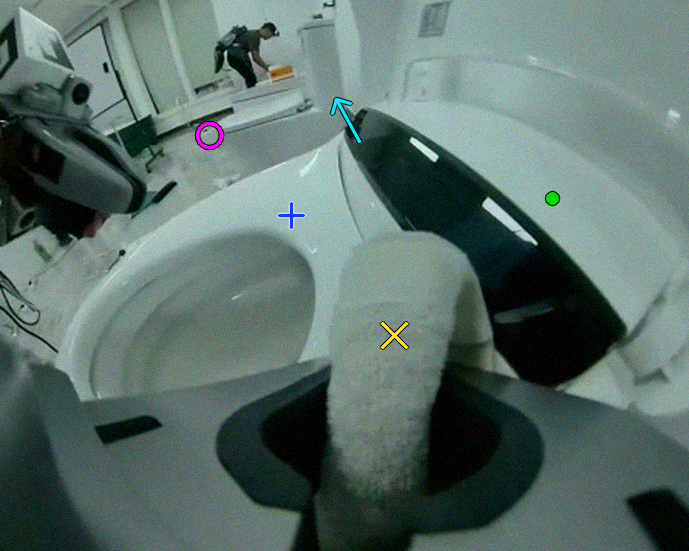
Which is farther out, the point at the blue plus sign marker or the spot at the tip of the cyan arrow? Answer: The spot at the tip of the cyan arrow.
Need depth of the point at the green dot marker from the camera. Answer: Around 7.9 centimetres.
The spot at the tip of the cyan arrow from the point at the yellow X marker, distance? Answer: Around 98.2 centimetres.
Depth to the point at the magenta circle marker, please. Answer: Around 245.4 centimetres.
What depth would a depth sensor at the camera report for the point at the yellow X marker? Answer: Around 7.1 centimetres.
